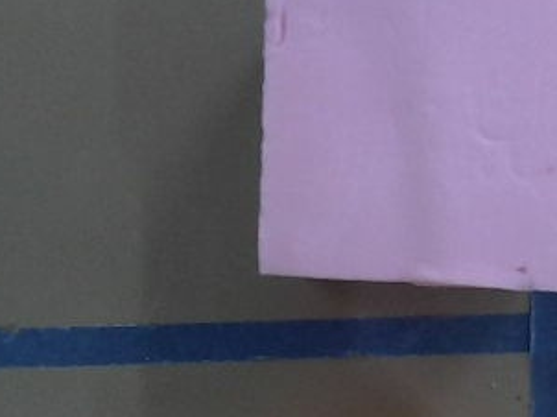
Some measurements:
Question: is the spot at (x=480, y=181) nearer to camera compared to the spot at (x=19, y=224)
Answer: yes

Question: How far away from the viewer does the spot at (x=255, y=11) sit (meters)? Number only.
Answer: 0.211

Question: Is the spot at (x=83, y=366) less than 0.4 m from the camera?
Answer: yes

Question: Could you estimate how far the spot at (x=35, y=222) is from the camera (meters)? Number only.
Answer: 0.214

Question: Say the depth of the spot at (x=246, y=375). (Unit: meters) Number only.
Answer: 0.209

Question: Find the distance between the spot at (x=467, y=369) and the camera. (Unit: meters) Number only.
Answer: 0.205

